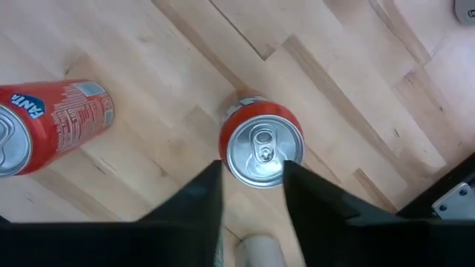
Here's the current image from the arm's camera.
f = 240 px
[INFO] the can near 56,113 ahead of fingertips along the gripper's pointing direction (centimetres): 7
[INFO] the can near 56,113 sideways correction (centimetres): left by 14
